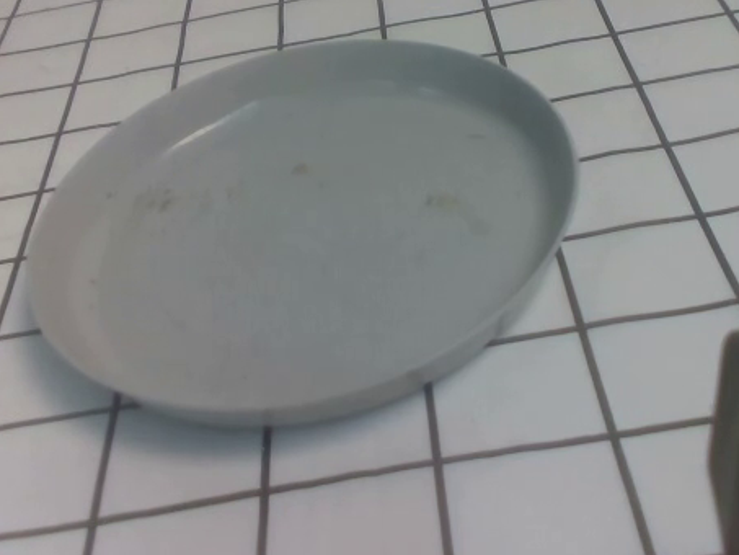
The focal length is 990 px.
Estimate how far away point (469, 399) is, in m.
0.30
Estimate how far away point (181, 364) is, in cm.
32.8
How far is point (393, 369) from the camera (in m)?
0.31
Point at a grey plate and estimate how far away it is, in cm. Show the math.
Location: (314, 227)
Opposite edges: (31, 303), (575, 167)
Size in pixels = sqrt((575 - 31)^2 + (303 - 167)^2) = 561 px
True size: about 19.4 cm
Distance from the camera = focal length * true size / size in pixels = 990 * 19.4 / 561 = 34.2 cm
